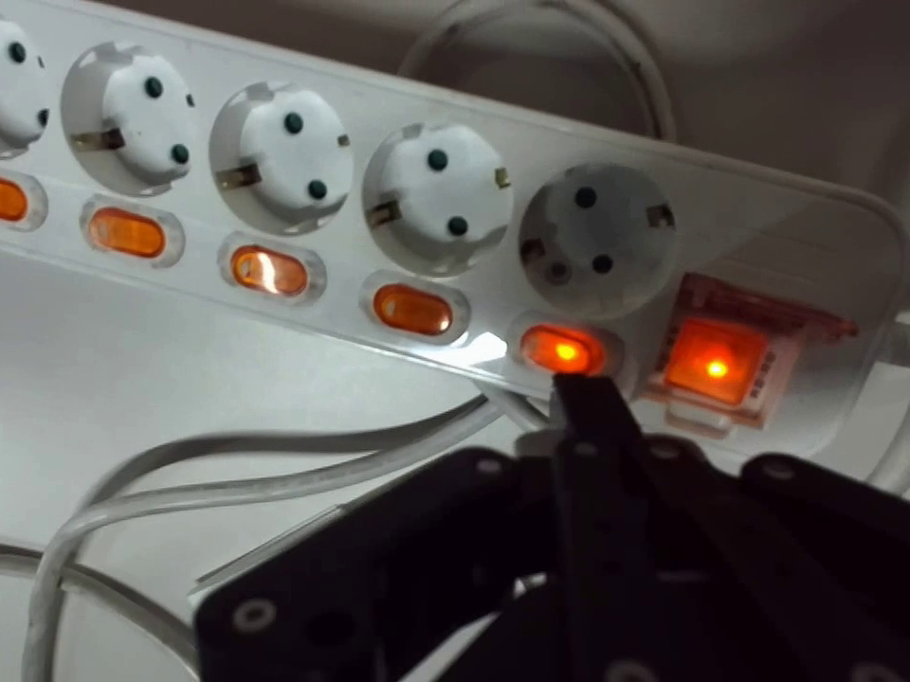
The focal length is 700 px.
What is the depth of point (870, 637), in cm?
7.4
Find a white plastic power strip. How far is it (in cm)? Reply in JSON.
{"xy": [780, 233], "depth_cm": 17.0}
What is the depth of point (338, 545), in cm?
9.9
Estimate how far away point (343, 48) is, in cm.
21.5
